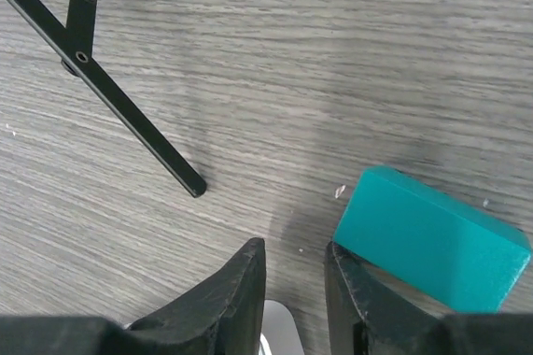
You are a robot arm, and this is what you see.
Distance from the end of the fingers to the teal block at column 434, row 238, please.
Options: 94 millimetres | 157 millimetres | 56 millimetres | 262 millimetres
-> 56 millimetres
